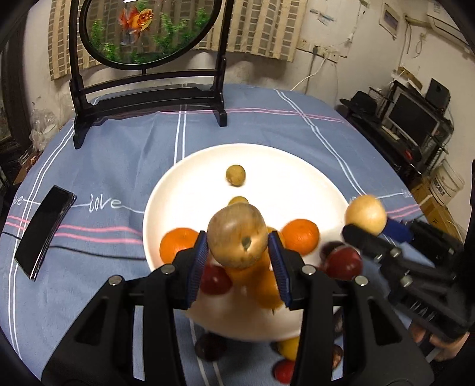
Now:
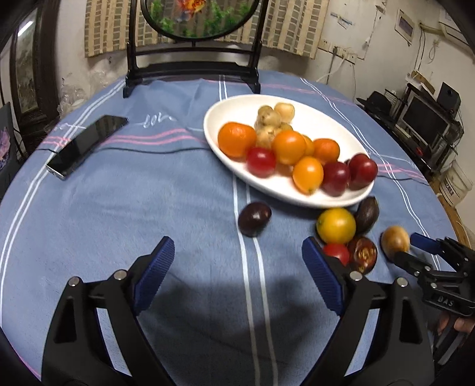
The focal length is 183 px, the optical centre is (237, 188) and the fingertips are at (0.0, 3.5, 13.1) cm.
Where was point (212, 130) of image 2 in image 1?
[152, 235]
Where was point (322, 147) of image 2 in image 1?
[297, 241]
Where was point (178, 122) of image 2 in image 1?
[121, 208]
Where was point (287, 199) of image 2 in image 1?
[242, 338]
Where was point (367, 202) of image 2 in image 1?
[339, 317]
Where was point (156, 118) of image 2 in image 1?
[98, 202]
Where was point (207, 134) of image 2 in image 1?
[146, 246]
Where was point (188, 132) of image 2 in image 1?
[131, 230]
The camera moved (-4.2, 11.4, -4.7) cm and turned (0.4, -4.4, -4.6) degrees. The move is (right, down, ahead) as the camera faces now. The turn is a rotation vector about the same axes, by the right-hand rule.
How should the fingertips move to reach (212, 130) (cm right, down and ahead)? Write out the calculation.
In image 1: (152, 235)
Lens distortion: significant, but it mostly cancels in the depth
With the camera's turn undone = (152, 235) rotated by (-0.4, 4.4, 4.6) degrees = (165, 229)
Disparity in y = 229 - 130 = 99 px
Pixels from centre = 229 - 188 = 41 px
Depth = (focal length * move down - pixels from centre * move ahead) / disparity = (183 * 11.4 - 41 * (-4.7)) / 99 = (2086.2 - (-192.7)) / 99 = 2278.9 / 99 = 23.0 cm
Right of the camera ≈ -3.3 cm
Down from the camera ≈ -7.6 cm
Offset = (right, down, depth) - fingertips = (-3.3, -7.6, 23.0) - (0.0, 3.5, 13.1) = (-3.3, -11.1, 9.9) cm
If I closed now, would that point be between the fingertips? no
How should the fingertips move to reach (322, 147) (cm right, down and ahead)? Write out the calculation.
In image 1: (297, 241)
Lens distortion: too large to triangulate
Depth by eye ≈ 21.7 cm
Right of the camera ≈ 11.2 cm
Down from the camera ≈ -5.4 cm
Offset = (right, down, depth) - fingertips = (11.2, -5.4, 21.7) - (0.0, 3.5, 13.1) = (11.2, -8.9, 8.6) cm
If I closed now, would that point be between the fingertips? no
